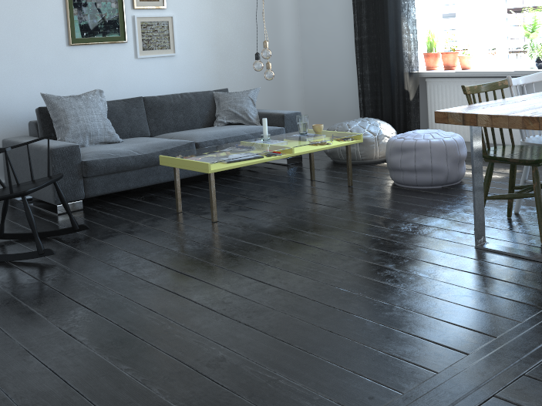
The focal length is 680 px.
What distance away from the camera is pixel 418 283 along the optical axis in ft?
10.3

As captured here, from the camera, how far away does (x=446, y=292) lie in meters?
3.00

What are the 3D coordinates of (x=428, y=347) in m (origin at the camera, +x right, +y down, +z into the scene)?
(0.56, 0.51, 2.51)

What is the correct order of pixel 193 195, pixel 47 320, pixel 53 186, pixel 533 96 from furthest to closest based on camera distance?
pixel 193 195 → pixel 53 186 → pixel 533 96 → pixel 47 320

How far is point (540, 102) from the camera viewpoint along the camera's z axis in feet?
11.6

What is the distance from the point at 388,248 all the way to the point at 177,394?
1.64 m

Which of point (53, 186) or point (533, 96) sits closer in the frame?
point (533, 96)

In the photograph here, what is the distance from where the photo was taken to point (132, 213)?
16.0ft

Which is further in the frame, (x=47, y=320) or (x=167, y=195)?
(x=167, y=195)

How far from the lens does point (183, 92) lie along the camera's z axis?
267 inches

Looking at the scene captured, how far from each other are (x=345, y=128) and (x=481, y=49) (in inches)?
64.3

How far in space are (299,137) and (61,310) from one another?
26.4ft

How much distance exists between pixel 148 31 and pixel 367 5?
7.13ft

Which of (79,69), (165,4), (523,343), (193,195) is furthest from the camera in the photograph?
(165,4)

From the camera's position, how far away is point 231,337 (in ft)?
8.98

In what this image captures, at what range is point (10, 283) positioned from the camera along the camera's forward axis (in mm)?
3585

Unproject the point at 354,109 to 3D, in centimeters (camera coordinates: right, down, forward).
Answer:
(89, -100, 721)

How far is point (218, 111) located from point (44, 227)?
7.57 ft

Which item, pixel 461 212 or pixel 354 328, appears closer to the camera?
pixel 354 328

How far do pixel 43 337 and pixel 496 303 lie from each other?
182 cm

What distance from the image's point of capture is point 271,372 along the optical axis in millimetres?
2432

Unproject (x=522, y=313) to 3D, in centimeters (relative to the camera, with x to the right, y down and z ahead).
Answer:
(98, 43, 272)

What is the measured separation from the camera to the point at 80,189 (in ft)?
16.5
